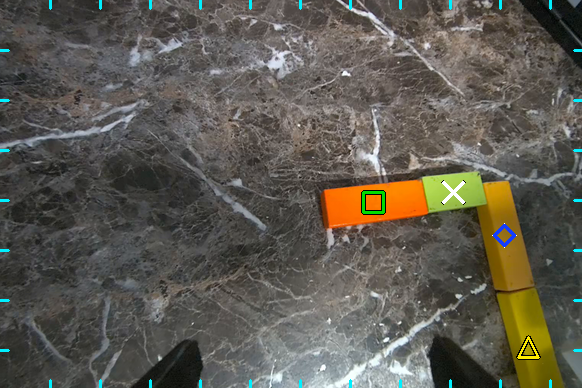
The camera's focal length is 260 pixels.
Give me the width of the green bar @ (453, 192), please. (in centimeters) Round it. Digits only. 3
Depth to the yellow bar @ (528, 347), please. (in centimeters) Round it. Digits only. 21
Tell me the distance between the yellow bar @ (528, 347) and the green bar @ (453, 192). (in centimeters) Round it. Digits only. 13
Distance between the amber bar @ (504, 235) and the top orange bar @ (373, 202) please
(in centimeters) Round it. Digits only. 13
